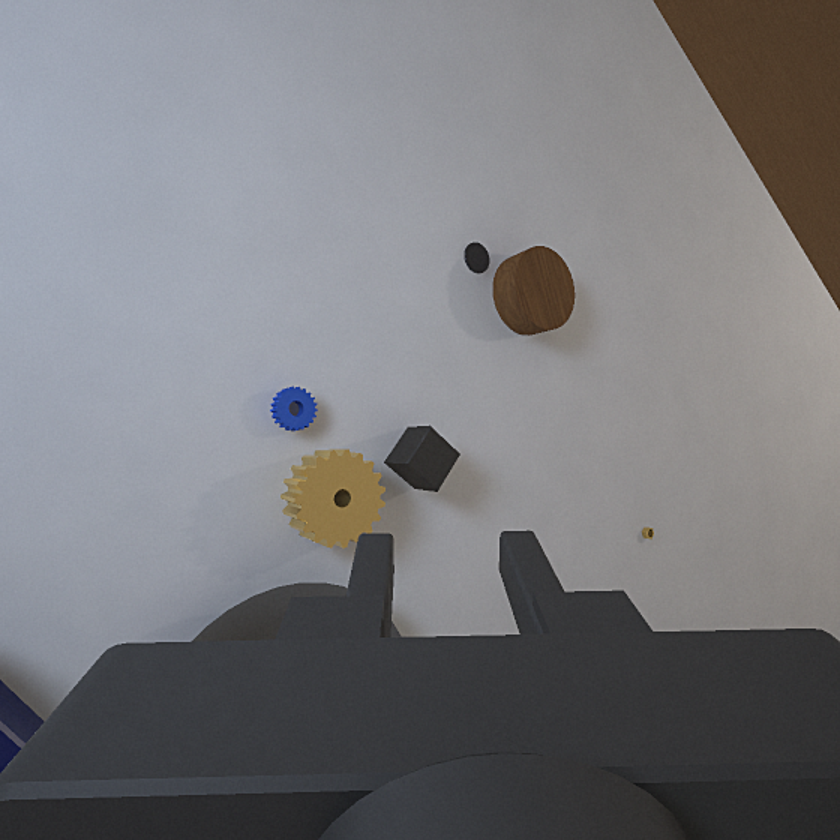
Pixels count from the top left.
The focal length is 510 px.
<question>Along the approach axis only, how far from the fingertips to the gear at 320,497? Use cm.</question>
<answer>11.1 cm</answer>
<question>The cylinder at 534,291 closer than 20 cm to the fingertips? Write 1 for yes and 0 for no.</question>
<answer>0</answer>
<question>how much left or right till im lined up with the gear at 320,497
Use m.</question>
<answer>Left 0.058 m</answer>
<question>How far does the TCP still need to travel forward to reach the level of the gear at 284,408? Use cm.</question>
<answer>12.9 cm</answer>
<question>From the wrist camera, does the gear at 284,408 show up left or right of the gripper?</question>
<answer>Left</answer>
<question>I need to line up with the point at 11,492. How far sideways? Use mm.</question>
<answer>Left 180 mm</answer>
